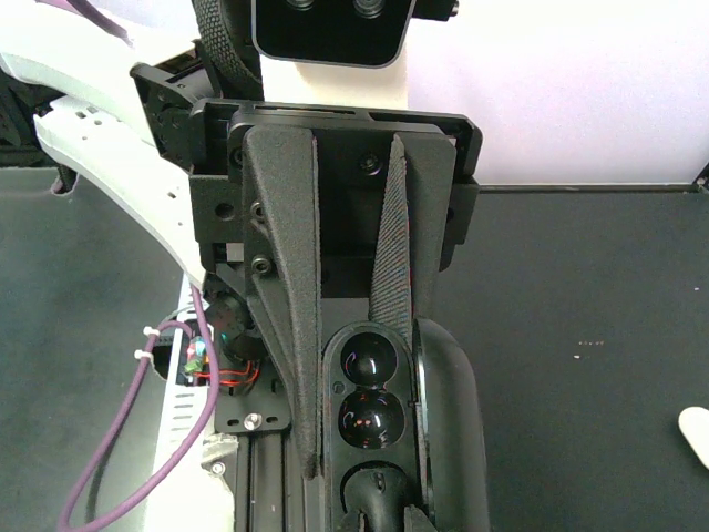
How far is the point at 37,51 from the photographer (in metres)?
0.35

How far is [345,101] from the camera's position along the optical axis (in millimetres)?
175

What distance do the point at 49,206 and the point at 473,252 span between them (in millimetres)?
542

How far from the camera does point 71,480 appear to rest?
1.341 ft

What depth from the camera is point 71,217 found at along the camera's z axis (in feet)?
1.98

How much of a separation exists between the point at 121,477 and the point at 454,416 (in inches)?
15.88

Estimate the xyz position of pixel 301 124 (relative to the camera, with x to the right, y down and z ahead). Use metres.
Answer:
(-0.015, -0.042, 0.143)

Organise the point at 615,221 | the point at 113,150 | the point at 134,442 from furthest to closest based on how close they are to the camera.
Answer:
the point at 615,221, the point at 134,442, the point at 113,150

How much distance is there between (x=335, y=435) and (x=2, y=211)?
66.1 cm

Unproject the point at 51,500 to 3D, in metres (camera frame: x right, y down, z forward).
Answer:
(-0.248, 0.192, 0.398)

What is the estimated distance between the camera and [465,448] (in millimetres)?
107

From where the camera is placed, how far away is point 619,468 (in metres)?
0.45

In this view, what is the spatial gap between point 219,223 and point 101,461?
0.36m

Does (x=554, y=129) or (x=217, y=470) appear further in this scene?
(x=554, y=129)

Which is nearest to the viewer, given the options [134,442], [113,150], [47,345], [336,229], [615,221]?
[336,229]

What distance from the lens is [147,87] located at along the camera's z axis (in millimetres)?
276

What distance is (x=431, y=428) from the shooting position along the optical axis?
0.11m

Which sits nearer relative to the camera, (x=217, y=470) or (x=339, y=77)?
(x=339, y=77)

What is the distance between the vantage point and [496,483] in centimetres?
43.3

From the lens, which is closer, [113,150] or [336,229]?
[336,229]

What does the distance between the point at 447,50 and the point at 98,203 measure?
1.604 ft

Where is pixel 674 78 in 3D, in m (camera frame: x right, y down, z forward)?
(0.463, -0.272, 0.672)

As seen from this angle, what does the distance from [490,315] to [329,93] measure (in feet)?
1.43
